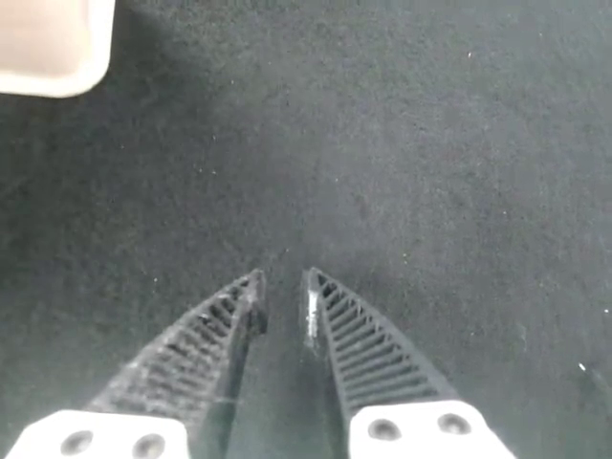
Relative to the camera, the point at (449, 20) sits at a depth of 21.4 centimetres.
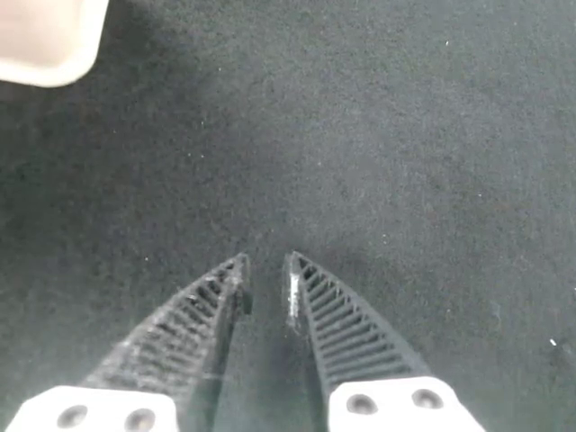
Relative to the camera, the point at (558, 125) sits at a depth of 21.0 centimetres.
